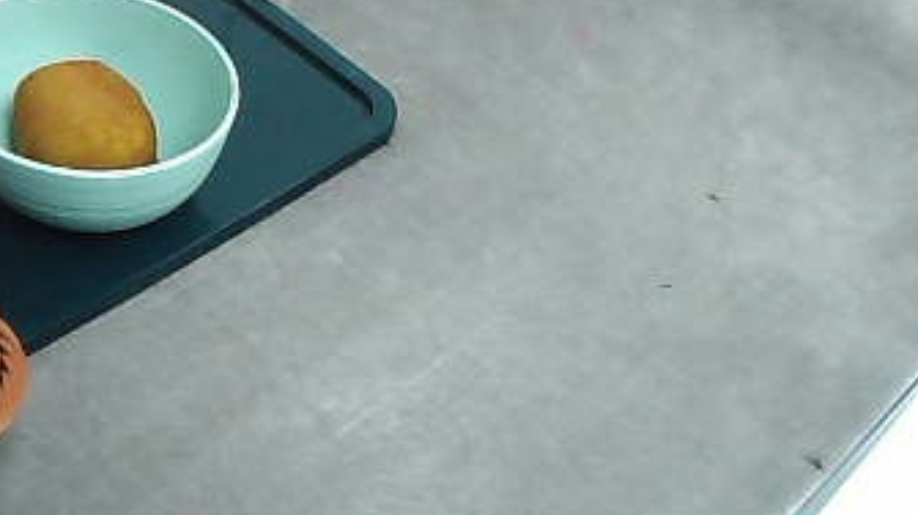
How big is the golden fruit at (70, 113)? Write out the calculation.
Actual span ≈ 5.6 cm
Edges: (12, 113), (152, 113)
Span in pixels = 152 - 12 = 140 px
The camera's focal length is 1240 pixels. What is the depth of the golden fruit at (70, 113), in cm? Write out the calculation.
Distance = focal length × actual span / span in pixels = 1240 × 5.6 / 140 = 49.6 cm
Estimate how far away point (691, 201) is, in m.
0.612
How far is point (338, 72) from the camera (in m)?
0.617
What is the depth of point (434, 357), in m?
0.520
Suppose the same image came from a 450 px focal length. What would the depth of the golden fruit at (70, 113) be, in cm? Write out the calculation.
Distance = focal length × actual span / span in pixels = 450 × 5.6 / 140 = 18.0 cm
